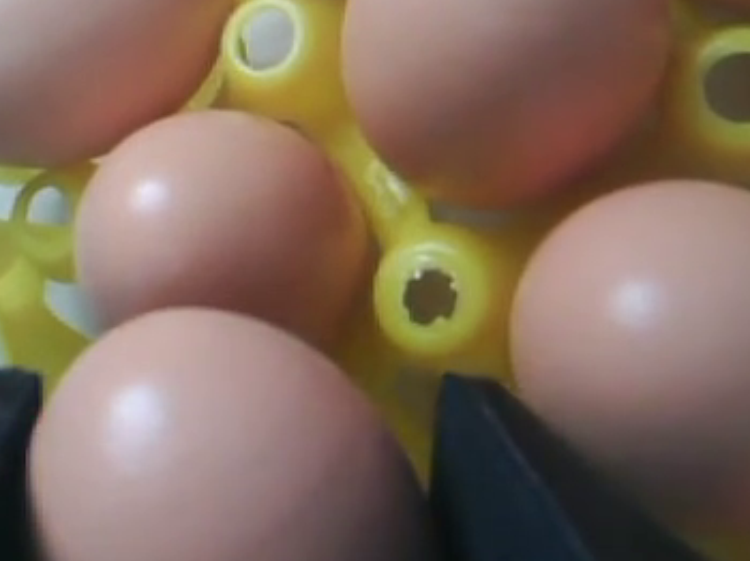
- Gripper needs to go left or right to reach the tray lattice seen at column 436, row 294?
= right
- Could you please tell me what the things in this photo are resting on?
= A yellow plastic tray.
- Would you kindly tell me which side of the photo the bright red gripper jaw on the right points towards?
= That jaw is actually black, not red; it points upwards.
- How much reach is still needed along the approach axis to get level with the tray lattice seen at column 436, row 294 in cm?
= 3.0
- What distance is the brown egg seen at column 230, row 529 from the robot's fingertips in cm?
= 2.9
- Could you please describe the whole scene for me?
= This is a close-up of several smooth, pinkish-brown eggs sitting in a yellow plastic tray with round holes in its raised posts. Two dark gripper jaws reach in from the bottom, on either side of the nearest egg.
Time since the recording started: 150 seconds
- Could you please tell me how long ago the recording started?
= 150 seconds ago.
- What is the up/down distance the TCP must travel in the tool frame to align with the tray lattice seen at column 436, row 294 in cm?
= 0.4 up
